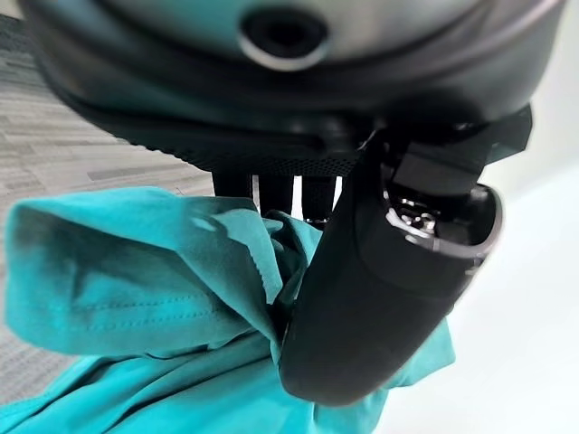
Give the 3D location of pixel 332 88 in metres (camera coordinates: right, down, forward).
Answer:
(0.005, -0.024, 0.047)

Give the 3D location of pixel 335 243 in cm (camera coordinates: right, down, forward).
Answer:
(0.9, 0.4, 7.3)

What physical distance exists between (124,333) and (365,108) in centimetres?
8.4

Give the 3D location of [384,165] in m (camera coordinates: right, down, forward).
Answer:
(0.019, -0.015, 0.064)

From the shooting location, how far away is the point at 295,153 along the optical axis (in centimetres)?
6.9

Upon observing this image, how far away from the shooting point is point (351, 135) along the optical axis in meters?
0.060

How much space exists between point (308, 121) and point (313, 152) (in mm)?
13

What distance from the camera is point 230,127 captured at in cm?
5.7

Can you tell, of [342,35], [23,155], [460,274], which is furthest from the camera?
[23,155]

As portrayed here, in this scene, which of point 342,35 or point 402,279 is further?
point 402,279

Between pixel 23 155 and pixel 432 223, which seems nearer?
pixel 432 223

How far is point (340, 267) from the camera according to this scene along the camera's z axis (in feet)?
0.233

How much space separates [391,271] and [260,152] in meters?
0.044

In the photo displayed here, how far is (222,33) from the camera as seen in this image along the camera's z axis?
40mm

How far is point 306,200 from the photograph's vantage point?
141 millimetres

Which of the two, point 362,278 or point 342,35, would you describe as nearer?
point 342,35

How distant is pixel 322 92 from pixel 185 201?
54 millimetres

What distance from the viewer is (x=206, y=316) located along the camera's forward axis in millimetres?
84

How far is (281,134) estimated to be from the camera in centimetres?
5.9

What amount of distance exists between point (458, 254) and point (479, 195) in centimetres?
1.9

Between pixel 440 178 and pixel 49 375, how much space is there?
0.734 m

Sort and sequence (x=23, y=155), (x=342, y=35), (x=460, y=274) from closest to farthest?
(x=342, y=35), (x=460, y=274), (x=23, y=155)

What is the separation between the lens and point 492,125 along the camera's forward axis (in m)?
0.057
